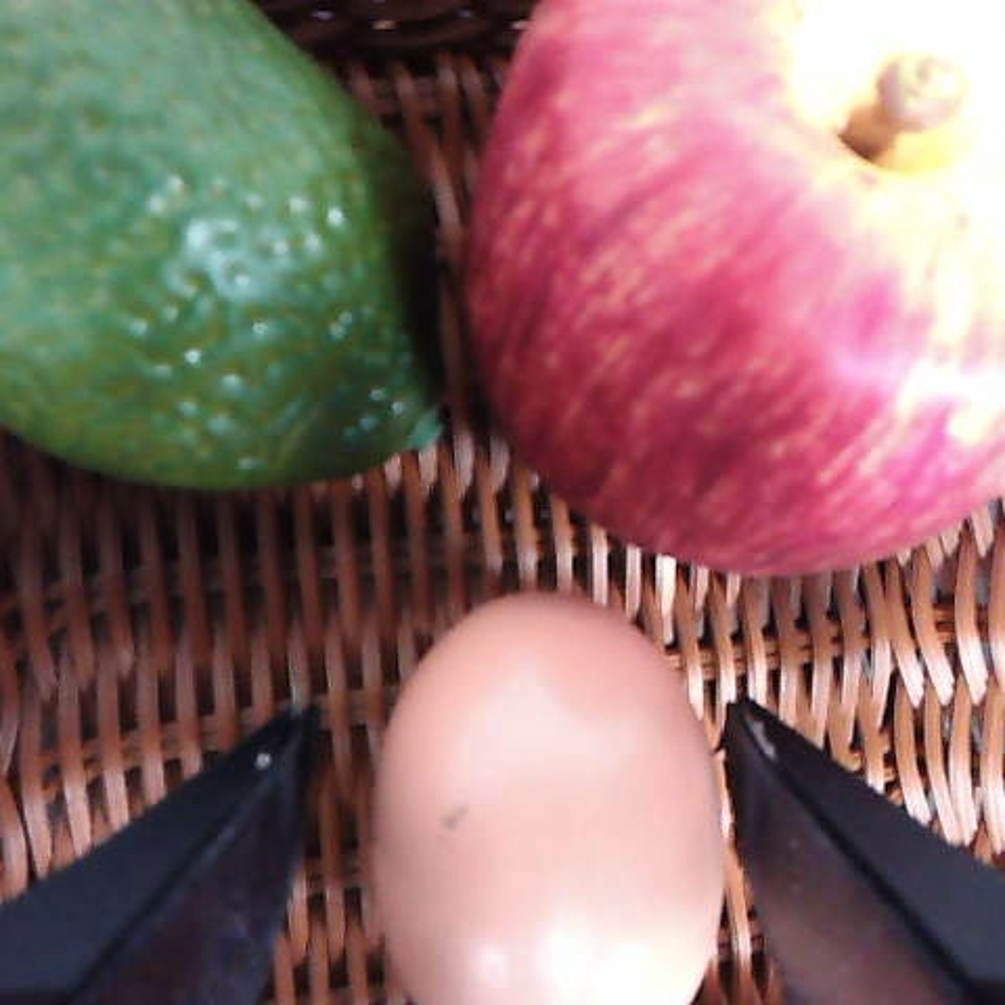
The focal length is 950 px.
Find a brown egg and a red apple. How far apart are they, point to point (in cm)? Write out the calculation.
Brown egg: at (547, 805), depth: about 10.3 cm
Red apple: at (821, 266), depth: about 7.2 cm
Difference in the image plane: about 5.4 cm
Depth difference = 10.3 - 7.2 = 3.1 cm
Straight-line distance = sqrt(difference in the image plane^2 + depth difference^2) = sqrt(5.4^2 + 3.1^2) = 6.2 cm
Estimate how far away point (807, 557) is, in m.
0.094
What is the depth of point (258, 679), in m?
0.135
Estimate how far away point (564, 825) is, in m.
0.103
